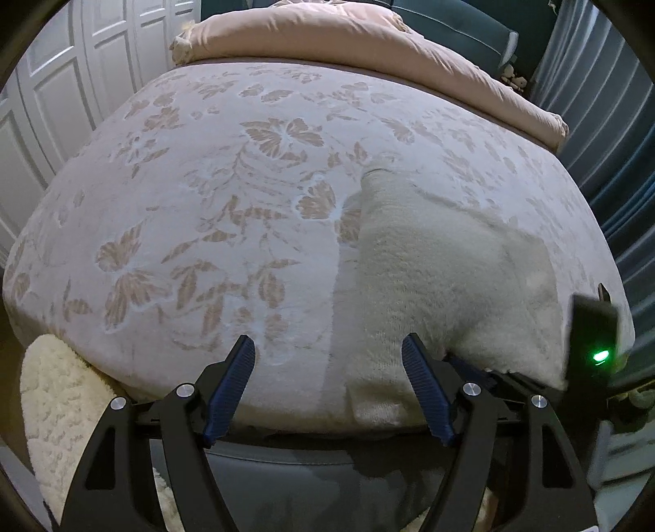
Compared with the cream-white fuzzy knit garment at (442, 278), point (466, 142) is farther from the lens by 0.289 metres.
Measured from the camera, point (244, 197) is 0.281 metres away.
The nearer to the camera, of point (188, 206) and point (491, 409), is point (491, 409).
